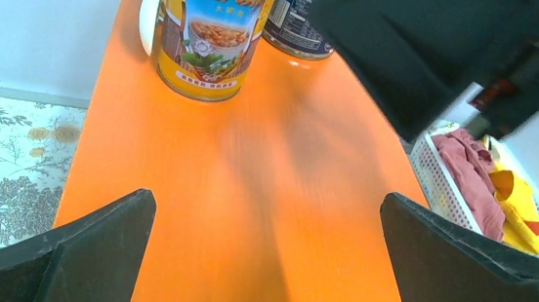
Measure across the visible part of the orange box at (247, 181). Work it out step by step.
Physical size ≈ 23.2 cm
Edges: (72, 165), (422, 198)
Size in the image = √((422 - 72)² + (198 - 165)²) = 352 px
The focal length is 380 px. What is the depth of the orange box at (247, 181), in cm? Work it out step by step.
Distance from the camera = focal length · physical size / size in the image = 380 · 23.2 / 352 = 25.0 cm
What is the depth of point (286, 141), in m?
0.270
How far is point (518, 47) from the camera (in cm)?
11.4
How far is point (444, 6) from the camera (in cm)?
13.1
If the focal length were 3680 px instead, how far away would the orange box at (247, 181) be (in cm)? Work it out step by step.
Distance from the camera = focal length · physical size / size in the image = 3680 · 23.2 / 352 = 242.5 cm
